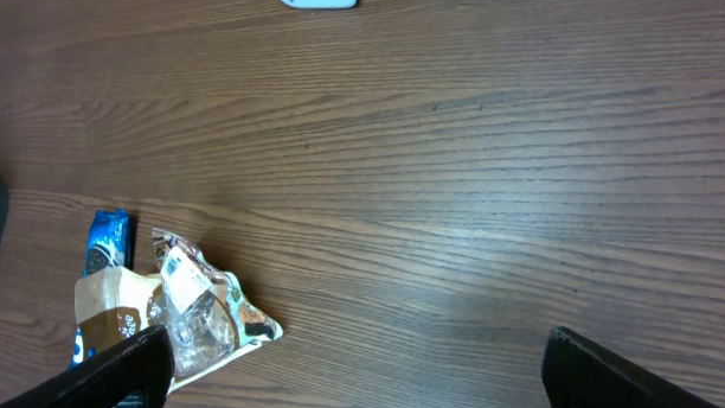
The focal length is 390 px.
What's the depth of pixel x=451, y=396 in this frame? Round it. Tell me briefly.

It's 31 cm away.

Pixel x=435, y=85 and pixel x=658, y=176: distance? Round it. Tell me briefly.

Estimated: 19 cm.

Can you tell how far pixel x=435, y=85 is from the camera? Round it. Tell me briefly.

Close to 35 cm.

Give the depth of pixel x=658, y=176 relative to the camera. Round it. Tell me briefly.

It's roughly 28 cm from the lens.

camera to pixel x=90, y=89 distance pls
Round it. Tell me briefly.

Its depth is about 50 cm.

